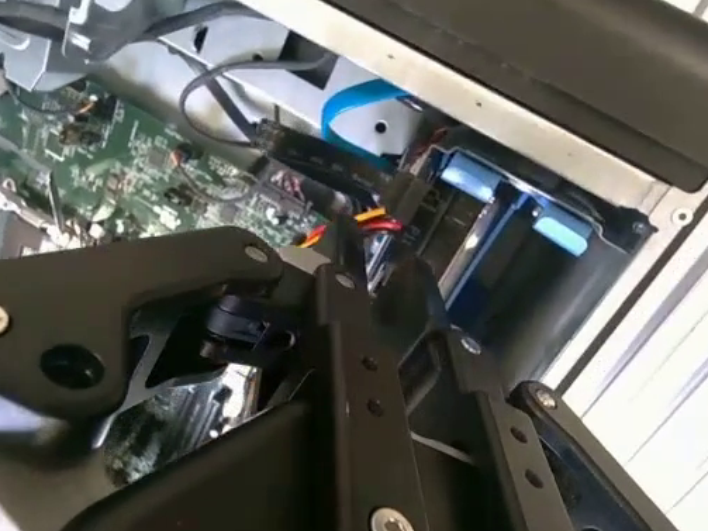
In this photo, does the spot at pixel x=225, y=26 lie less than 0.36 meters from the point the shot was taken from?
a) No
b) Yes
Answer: b)
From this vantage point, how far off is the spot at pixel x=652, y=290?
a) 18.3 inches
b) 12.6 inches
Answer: b)
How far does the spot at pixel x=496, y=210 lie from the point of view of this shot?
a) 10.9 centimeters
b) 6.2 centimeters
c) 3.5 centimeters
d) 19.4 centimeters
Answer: d)
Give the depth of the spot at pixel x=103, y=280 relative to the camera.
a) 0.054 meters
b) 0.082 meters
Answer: b)
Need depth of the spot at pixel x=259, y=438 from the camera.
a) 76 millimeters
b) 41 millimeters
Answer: a)
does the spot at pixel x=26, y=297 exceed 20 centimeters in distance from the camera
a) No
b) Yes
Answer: a)
